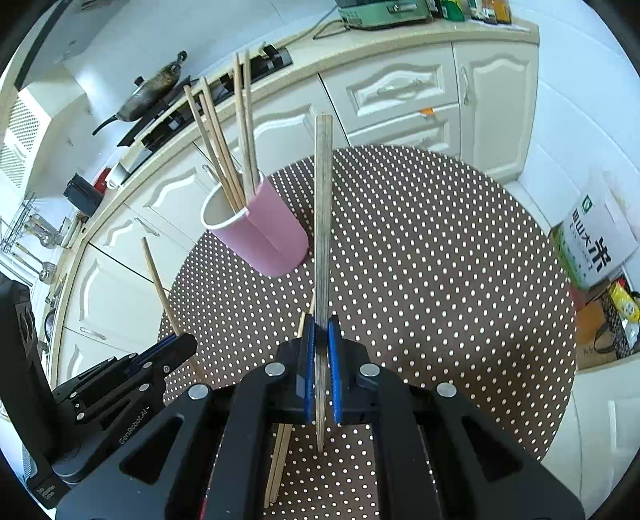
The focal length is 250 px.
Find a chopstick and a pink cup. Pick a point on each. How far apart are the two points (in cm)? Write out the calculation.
Chopstick: pixel (221, 179), depth: about 24.8 cm
Pink cup: pixel (263, 233), depth: about 23.6 cm
Gap across the image: about 8.3 cm
Depth gap = 24.8 - 23.6 = 1.2 cm
Total distance = sqrt(gap across the image^2 + depth gap^2) = sqrt(8.3^2 + 1.2^2) = 8.4 cm
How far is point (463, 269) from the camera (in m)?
0.212
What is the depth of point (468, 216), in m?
0.234
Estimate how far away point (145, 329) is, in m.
0.995
